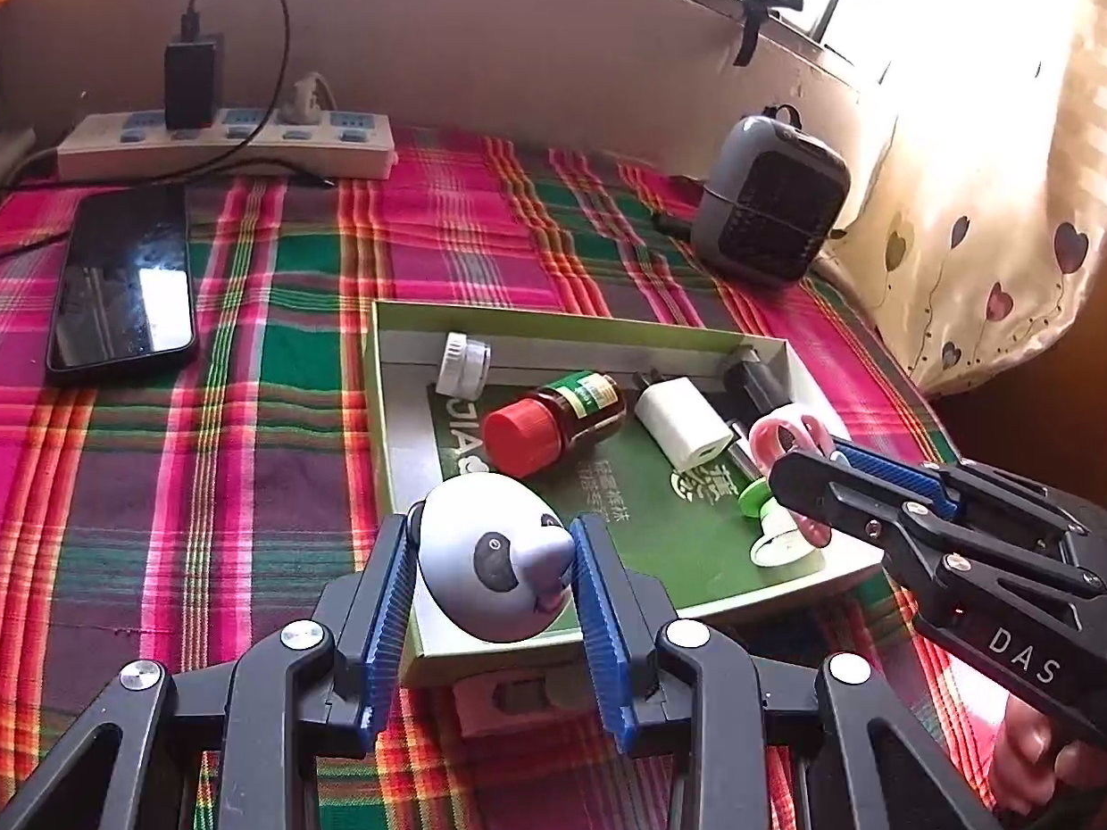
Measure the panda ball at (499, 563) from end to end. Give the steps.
Actual size ≈ 3.9 cm
Endpoints: (442, 482), (545, 629)
Size in the image = √((545 - 442)² + (629 - 482)²) = 179 px
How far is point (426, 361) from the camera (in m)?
0.249
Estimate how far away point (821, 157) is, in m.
0.339
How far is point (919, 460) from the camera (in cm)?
32.3
